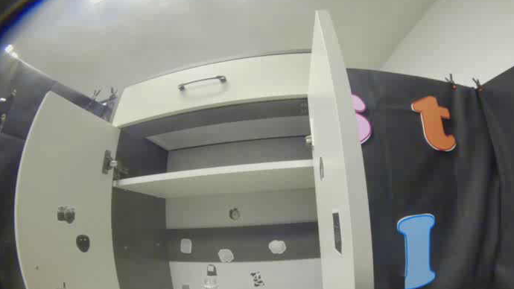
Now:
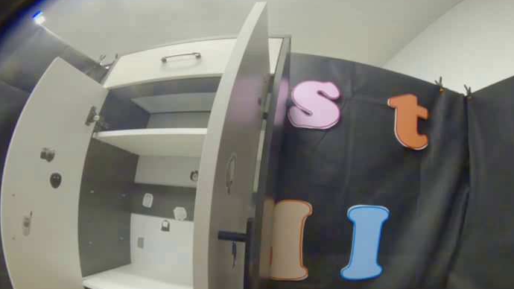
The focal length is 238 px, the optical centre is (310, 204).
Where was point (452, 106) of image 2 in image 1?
[468, 101]
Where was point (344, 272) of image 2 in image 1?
[404, 283]
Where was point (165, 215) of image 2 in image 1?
[208, 259]
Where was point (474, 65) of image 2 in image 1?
[475, 58]
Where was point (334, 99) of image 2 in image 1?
[361, 112]
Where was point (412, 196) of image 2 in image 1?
[451, 198]
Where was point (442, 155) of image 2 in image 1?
[471, 153]
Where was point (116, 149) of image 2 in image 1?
[140, 195]
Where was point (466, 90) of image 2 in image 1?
[475, 83]
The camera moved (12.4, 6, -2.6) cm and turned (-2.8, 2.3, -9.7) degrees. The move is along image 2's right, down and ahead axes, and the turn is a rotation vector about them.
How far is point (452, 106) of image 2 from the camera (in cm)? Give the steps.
Match in image 1: (468, 101)
Lens distortion: too large to triangulate
Depth ≈ 85.6 cm
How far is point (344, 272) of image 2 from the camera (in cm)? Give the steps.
Match in image 1: (404, 283)
Lens distortion: too large to triangulate
Depth ≈ 84.3 cm
